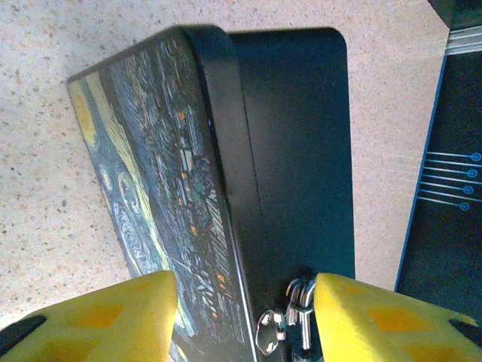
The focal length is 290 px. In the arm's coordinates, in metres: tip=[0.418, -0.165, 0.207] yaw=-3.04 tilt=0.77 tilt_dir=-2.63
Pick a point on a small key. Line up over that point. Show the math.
Small key: pixel (267, 332)
Spot straight below the gripper: (89, 188)
Offset right in the picture ≈ 0.026 m
Offset up in the picture ≈ -0.038 m
Picture right, in the arm's axes = (cos(yaw), sin(yaw)) = (cos(-3.04), sin(-3.04)) = (-0.995, -0.101)
Picture up, in the arm's axes = (-sin(yaw), cos(yaw)) = (0.101, -0.995)
Move = offset right * picture right + offset up * picture up = 0.026 * (-0.995, -0.101) + (-0.038) * (0.101, -0.995) = (-0.030, 0.035) m
New position = tip + move = (0.418, -0.165) + (-0.030, 0.035) = (0.388, -0.130) m
Distance to move = sqrt((-0.030)^2 + 0.035^2) = 0.046 m
Lined up before the move (within 0.02 m)? 0.046 >= 0.02, so no
